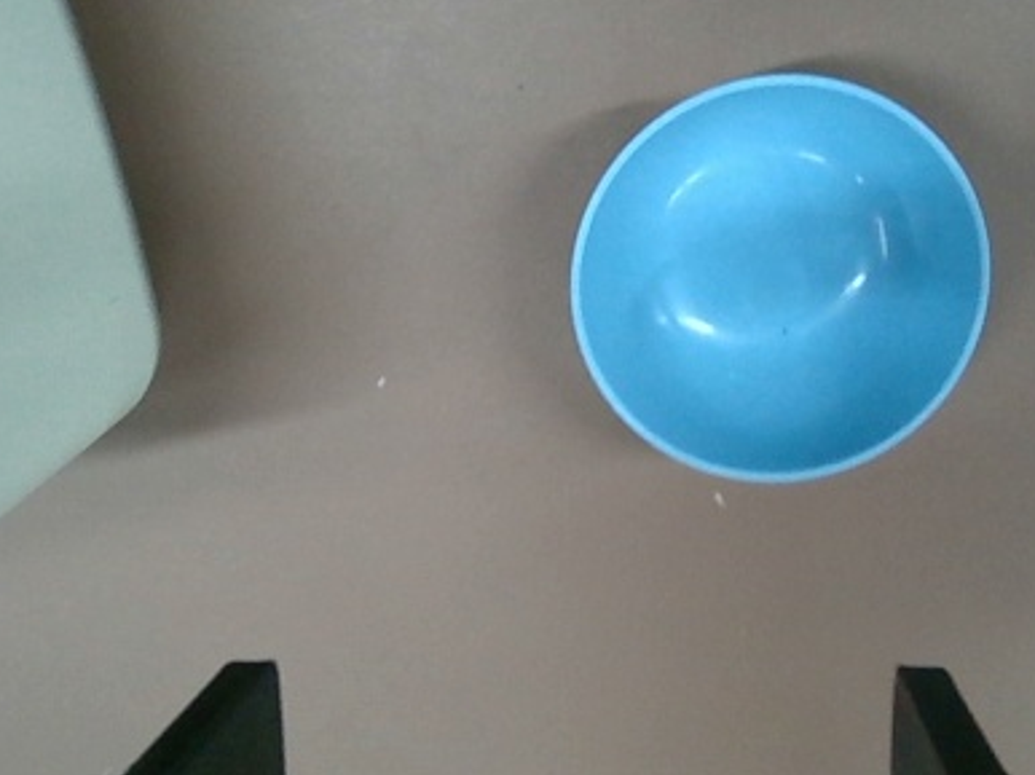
The blue bowl at pixel column 784, row 242 has a width of 13.6 cm.
In this image, the depth of the blue bowl at pixel column 784, row 242 is roughly 37.0 cm.
